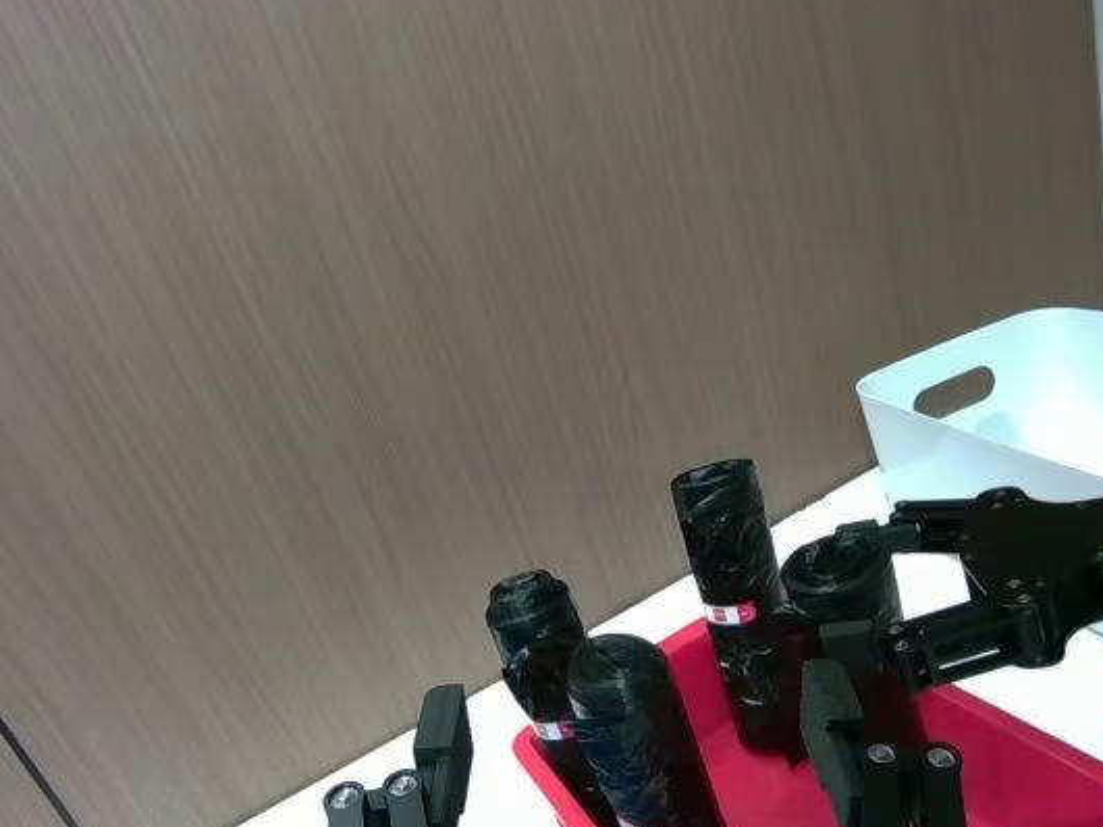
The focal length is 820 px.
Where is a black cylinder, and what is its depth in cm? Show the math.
Location: (632, 724)
Opposite edges: (596, 775), (694, 740)
Apparent span = √((694 − 596)² + (775 − 740)²) = 104 px
Real span ≈ 4.0 cm
Distance = focal length × real span ÷ apparent span = 820 × 4.0 ÷ 104 = 31.5 cm
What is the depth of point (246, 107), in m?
0.471
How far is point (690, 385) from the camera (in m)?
0.642
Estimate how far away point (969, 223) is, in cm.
74.3
